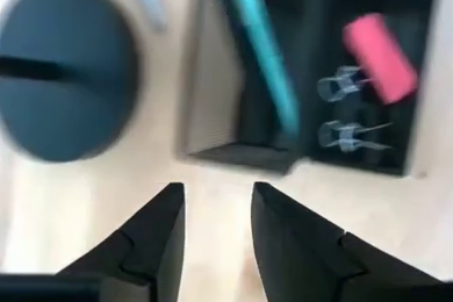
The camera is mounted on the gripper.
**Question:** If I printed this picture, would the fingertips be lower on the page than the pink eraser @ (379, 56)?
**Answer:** yes

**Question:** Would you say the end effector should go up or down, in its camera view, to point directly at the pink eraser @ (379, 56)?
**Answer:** up

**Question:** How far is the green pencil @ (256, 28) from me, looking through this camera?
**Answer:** roughly 191 mm

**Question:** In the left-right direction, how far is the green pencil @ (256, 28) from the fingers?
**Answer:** right 32 mm

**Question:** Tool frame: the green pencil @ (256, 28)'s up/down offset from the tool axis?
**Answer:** up 41 mm

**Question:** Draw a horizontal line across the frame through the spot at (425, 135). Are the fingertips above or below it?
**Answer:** below

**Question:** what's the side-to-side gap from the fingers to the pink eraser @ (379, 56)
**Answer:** right 107 mm

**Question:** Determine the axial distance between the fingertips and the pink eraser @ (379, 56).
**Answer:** roughly 120 mm

